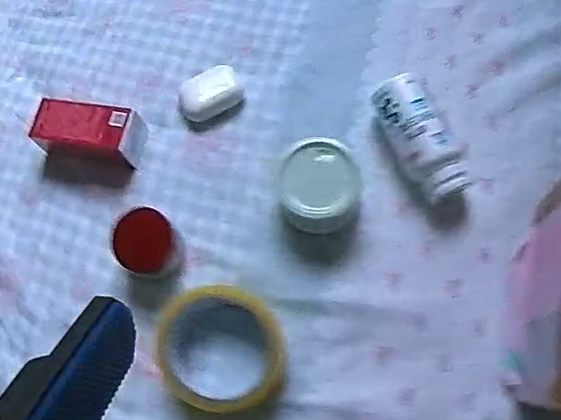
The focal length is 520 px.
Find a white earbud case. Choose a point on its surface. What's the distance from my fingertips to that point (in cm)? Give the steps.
Where the fingertips would meet: pixel (350, 299), depth: about 12.9 cm
White earbud case: pixel (210, 92), depth: about 44.5 cm
Ahead = object depth - fingertip depth = 44.5 - 12.9 = 31.6 cm
Right of the fingertips: about -12.0 cm
Down from the fingertips: about -9.3 cm
Straight-line distance = sqrt(ahead^2 + right^2 + down^2) = sqrt(31.6^2 + (-12.0)^2 + (-9.3)^2) = 35.1 cm
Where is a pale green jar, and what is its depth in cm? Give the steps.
Position in the image: (320, 185)
Opposite edges: (319, 137), (319, 234)
Size in the image = 234 - 137 = 97 px
Real size: about 7.5 cm
Distance = focal length * real size / size in the image = 520 * 7.5 / 97 = 40.2 cm
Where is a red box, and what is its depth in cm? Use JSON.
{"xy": [86, 127], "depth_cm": 40.7}
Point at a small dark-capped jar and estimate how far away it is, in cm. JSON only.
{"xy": [144, 240], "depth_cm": 37.3}
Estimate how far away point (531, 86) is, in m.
0.464
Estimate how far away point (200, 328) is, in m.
0.380
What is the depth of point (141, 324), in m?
0.379
